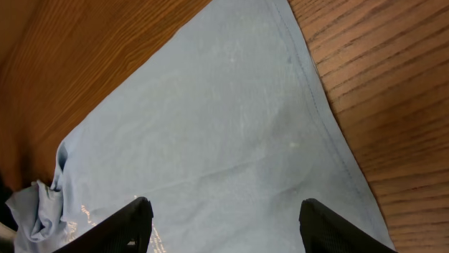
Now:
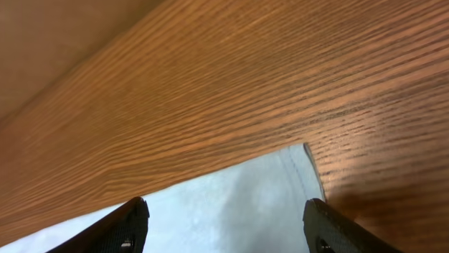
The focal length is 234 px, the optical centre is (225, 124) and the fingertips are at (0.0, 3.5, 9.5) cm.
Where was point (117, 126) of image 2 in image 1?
[118, 9]
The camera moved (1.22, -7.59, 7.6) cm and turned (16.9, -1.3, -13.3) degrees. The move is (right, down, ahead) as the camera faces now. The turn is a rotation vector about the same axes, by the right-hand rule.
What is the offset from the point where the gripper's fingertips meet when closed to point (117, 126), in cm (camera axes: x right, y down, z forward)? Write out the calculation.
Match in image 1: (118, 9)
Lens distortion: small
With the camera's turn undone = (118, 9) rotated by (-16.9, 1.3, 13.3) degrees = (153, 68)
Parallax in y = 68 - 126 = -58 px
Pixels from centre = 68 - 124 = -56 px
Depth = (focal length × move down - pixels from centre × move ahead) / parallax = (234 × (-7.59) - (-56) × 7.6) / (-58) = (-1776.06 - (-425.6)) / (-58) = -1350.46 / (-58) = 23.3 cm
Right of the camera = (x - centre x) × depth / focal length = (117 - 225) × 23.3 / 234 = -10.8 cm
Down from the camera = (y - centre y) × depth / focal length = (126 - 124) × 23.3 / 234 = 0.2 cm
Offset = (right, down, depth) - fingertips = (-10.8, 0.2, 23.3) - (0.0, 3.5, 9.5) = (-10.8, -3.3, 13.8) cm
Between the fingers? no
